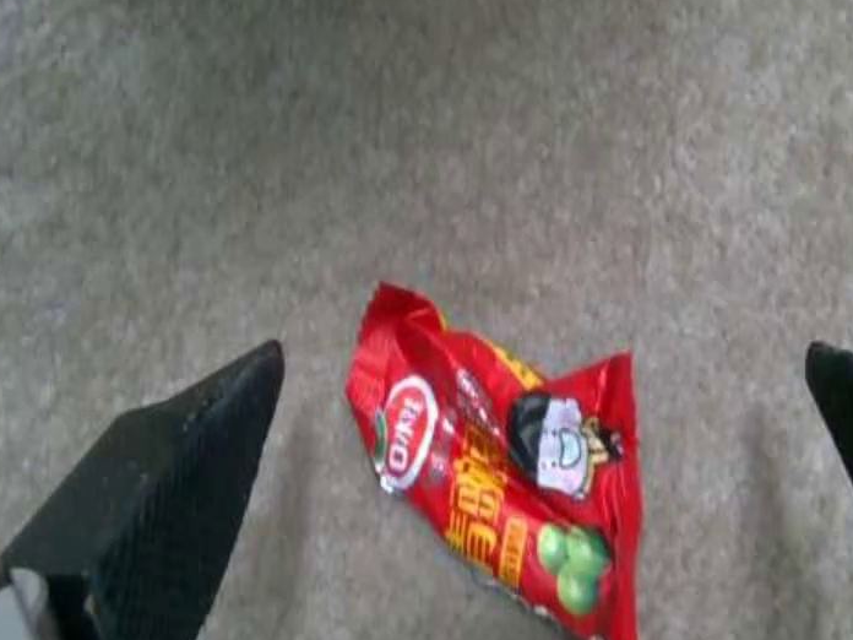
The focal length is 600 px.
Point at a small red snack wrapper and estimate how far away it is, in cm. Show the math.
Pixel: (506, 472)
Edges: (361, 437), (641, 519)
Apparent size = √((641 - 361)² + (519 - 437)²) = 292 px
Physical size ≈ 6.5 cm
Depth = focal length · physical size / apparent size = 600 · 6.5 / 292 = 13.4 cm
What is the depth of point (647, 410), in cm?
14.5
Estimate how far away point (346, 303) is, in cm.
14.9
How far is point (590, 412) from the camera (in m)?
0.133
